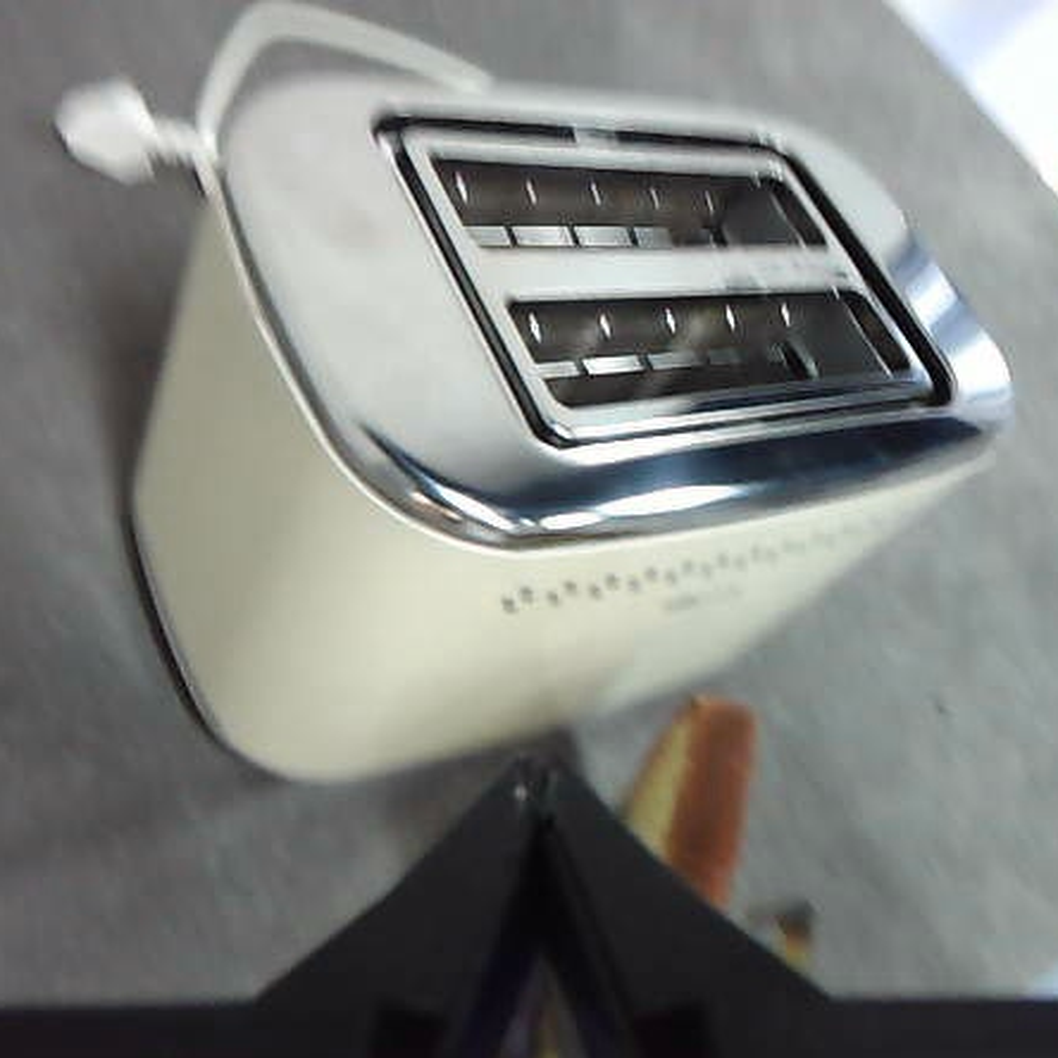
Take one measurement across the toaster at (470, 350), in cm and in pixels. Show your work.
True span ≈ 27.1 cm
Edge pixels: (149, 431), (914, 239)
Span in pixels = √((914 - 149)² + (431 - 239)²) = 789 px
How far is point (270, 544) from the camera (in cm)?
27.9
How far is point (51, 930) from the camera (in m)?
0.321
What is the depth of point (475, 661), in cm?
29.9
